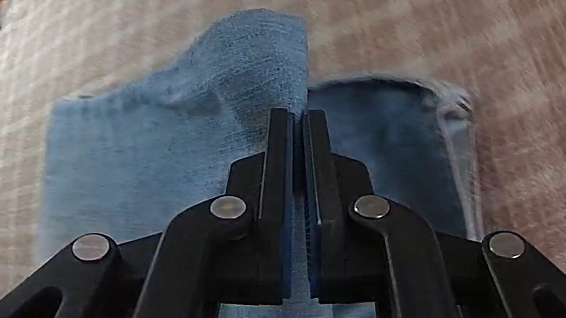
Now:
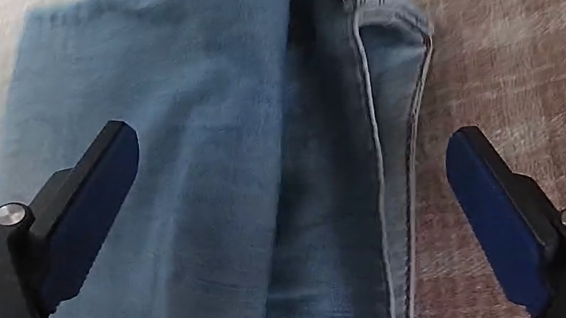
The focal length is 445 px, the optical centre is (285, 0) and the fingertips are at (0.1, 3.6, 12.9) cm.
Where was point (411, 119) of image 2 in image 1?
[471, 179]
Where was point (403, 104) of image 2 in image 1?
[463, 168]
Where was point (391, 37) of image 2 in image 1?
[451, 118]
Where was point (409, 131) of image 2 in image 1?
[472, 188]
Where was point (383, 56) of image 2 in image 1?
[448, 134]
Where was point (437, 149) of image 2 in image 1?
[487, 197]
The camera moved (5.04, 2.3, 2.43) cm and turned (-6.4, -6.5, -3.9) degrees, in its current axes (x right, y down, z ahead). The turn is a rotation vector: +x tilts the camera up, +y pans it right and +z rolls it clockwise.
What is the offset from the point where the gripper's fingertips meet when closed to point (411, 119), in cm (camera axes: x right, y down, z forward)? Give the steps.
In image 1: (471, 179)
Lens distortion: too large to triangulate
Estimated depth ≈ 14.3 cm
Right of the camera ≈ 4.3 cm
Down from the camera ≈ 4.0 cm
Offset = (right, down, depth) − fingertips = (4.3, 4.0, 14.3) − (0.1, 3.6, 12.9) = (4.2, 0.4, 1.4) cm
Would the fingertips close on that exact spot? maybe
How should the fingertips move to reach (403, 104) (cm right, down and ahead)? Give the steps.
In image 1: (463, 168)
Lens distortion: too large to triangulate
Estimated depth ≈ 14.7 cm
Right of the camera ≈ 4.1 cm
Down from the camera ≈ 3.6 cm
Offset = (right, down, depth) − fingertips = (4.1, 3.6, 14.7) − (0.1, 3.6, 12.9) = (4.0, 0.0, 1.8) cm
Would the fingertips close on that exact spot? no
